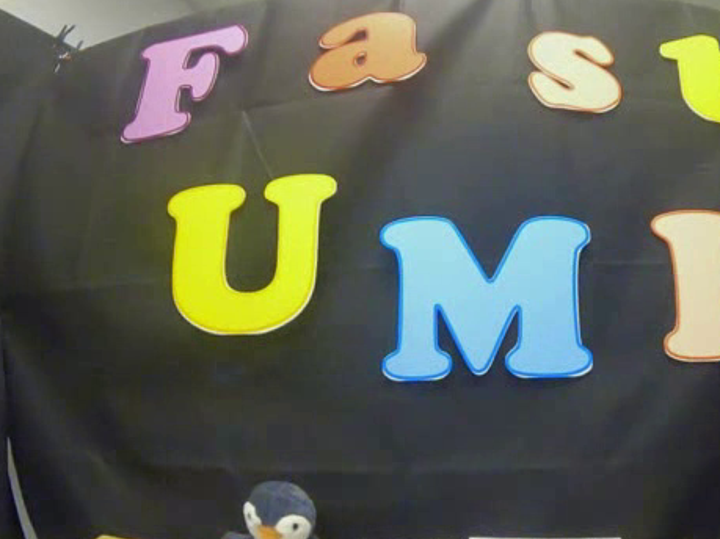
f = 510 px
Verify: point column 312, row 259 has smaller depth from the camera than the plush penguin at column 270, row 536. Answer yes or no.
No.
Can you estimate how far the plush penguin at column 270, row 536 is from point column 330, row 522?
Approximately 0.271 m.
Along the viewing direction, how far away is point column 120, row 372?
Approximately 0.962 m.
Which would the camera see as farther away: point column 571, row 350 or point column 234, row 96?
Point column 234, row 96.
